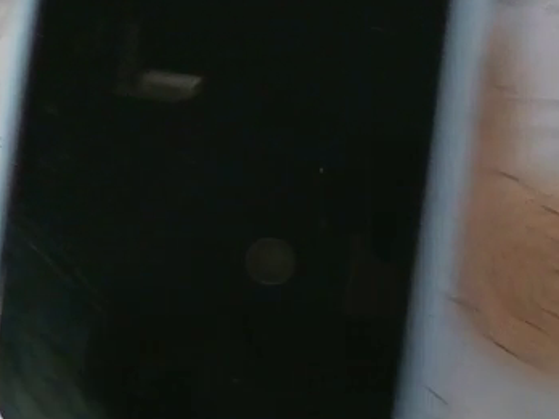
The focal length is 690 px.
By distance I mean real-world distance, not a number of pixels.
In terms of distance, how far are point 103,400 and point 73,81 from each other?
57mm

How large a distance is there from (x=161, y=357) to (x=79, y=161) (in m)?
0.037

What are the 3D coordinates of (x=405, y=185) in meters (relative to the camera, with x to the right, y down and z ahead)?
(0.021, -0.004, 0.113)

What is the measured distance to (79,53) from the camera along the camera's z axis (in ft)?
0.407

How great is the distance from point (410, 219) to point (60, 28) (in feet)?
0.235

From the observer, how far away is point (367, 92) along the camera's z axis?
0.369 feet

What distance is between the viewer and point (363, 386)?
0.379 feet

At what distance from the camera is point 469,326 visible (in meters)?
0.115

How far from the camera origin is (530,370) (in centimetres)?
11.3

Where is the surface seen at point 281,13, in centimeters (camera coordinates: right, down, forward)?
(0.0, -3.3, 11.4)

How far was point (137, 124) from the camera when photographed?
0.397ft

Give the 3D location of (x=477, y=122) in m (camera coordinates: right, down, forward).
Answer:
(0.033, -0.015, 0.114)

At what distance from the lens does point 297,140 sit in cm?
11.5

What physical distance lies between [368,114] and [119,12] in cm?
4.8

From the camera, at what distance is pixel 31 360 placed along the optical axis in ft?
0.421

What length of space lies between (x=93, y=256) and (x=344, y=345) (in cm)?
4.7

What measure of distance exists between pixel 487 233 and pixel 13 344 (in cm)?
8.7

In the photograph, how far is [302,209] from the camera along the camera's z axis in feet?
0.379
